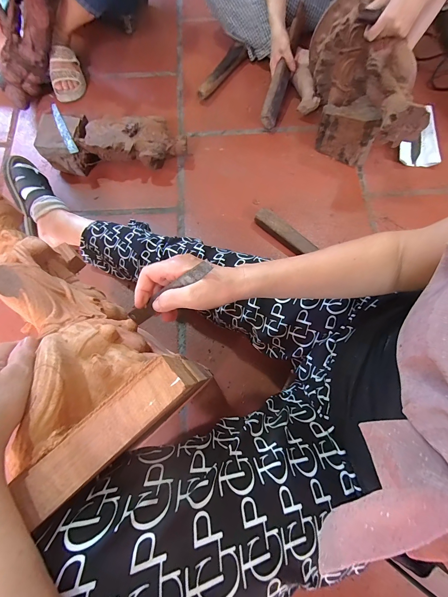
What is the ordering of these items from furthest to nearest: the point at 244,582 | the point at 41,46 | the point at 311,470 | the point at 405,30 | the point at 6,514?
the point at 41,46 > the point at 405,30 > the point at 311,470 > the point at 244,582 > the point at 6,514

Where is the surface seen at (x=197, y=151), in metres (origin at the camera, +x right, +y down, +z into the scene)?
(-0.079, -0.432, 0.774)

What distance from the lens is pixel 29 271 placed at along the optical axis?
34.8 cm

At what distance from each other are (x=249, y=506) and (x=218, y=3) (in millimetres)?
1162

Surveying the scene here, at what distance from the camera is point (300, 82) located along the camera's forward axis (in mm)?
792

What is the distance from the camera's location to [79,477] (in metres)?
0.189

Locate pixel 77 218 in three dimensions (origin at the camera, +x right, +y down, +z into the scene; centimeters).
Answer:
(-35.1, -19.1, 63.0)

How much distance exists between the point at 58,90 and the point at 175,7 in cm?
52.7

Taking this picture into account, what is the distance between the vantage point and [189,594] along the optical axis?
0.185 m

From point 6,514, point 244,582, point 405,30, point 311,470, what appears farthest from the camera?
point 405,30

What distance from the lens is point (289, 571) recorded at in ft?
0.760

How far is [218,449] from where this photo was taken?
0.890 feet

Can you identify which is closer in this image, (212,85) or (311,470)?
(311,470)

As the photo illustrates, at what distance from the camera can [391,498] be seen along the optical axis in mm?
142

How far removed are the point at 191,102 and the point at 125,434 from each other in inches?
38.08

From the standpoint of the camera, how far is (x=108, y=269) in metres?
0.653

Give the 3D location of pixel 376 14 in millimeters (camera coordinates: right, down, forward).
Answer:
(320, -595, 552)

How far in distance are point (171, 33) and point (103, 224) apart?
2.585ft

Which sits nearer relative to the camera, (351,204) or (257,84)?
(351,204)

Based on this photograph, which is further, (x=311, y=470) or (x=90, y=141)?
(x=90, y=141)

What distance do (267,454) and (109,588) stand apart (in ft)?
0.549

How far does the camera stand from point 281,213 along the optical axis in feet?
2.347

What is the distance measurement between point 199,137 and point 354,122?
0.421 meters
